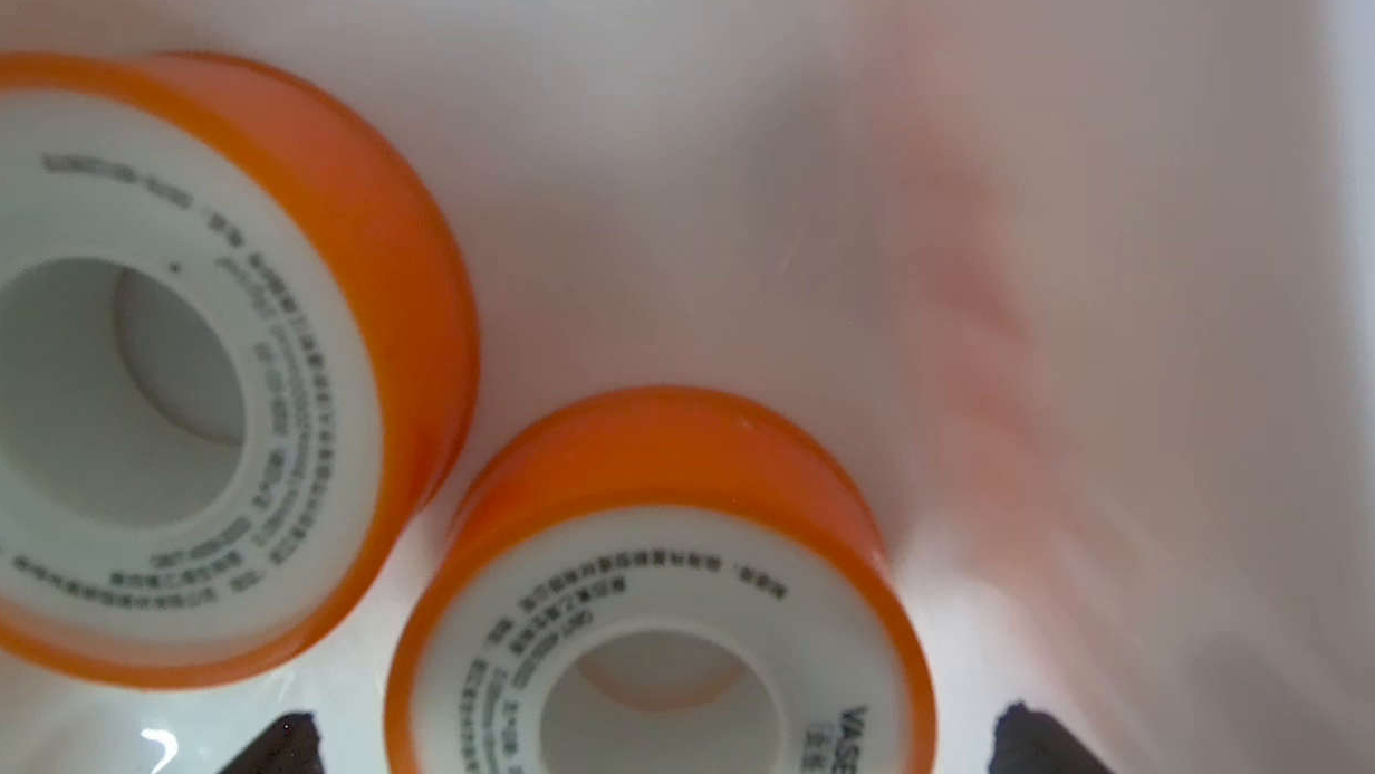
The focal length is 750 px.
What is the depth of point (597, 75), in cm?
9.4
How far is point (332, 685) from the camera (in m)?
0.122
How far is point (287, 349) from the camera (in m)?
0.081
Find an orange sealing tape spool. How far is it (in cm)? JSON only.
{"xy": [125, 324], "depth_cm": 9.7}
